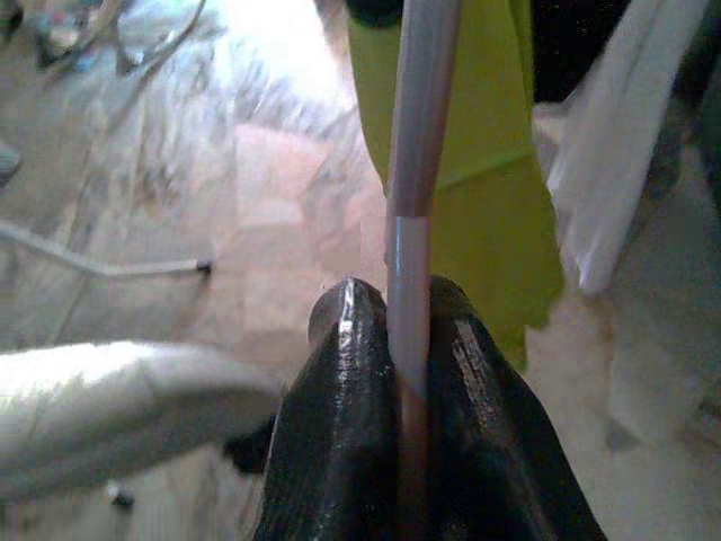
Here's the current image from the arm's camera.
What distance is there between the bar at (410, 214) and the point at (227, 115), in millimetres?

About 1311 millimetres

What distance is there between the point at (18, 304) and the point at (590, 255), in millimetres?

About 1206 millimetres

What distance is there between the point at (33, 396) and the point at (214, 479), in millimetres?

About 616 millimetres

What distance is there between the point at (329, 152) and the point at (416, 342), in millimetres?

About 1086 millimetres

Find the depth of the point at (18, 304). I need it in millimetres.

About 1037 millimetres

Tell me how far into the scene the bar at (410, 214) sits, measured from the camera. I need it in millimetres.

About 67 millimetres

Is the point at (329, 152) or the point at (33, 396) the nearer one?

The point at (33, 396)

